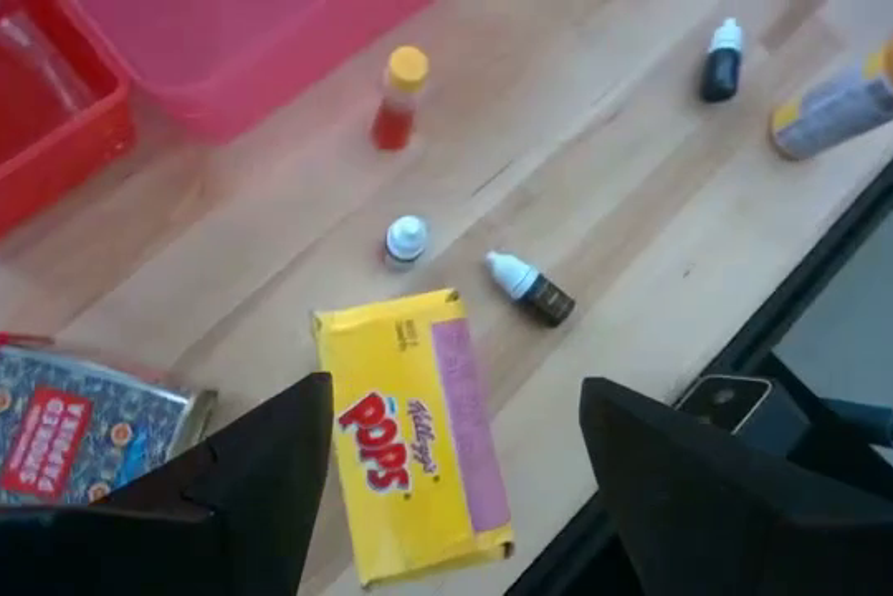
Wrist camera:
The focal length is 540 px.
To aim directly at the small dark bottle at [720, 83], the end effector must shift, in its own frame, up.
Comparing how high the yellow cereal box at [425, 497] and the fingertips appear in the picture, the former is lower.
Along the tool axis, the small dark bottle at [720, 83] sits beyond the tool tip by 8.7 inches.
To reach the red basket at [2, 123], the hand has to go left.
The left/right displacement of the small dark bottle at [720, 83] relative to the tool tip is 6.3 inches right.
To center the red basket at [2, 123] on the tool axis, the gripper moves 7.9 inches left and 2.0 inches up.
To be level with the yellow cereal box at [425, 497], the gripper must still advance 0.5 inches.
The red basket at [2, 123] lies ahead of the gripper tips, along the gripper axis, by 6.4 inches.
